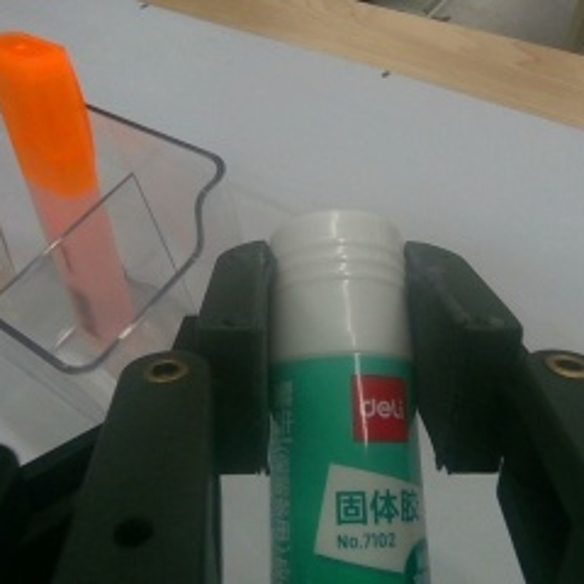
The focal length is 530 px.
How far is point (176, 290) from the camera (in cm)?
13.2
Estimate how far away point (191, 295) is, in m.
0.133
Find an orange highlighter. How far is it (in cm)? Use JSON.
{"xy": [27, 66], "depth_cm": 13.1}
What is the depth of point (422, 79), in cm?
34.6
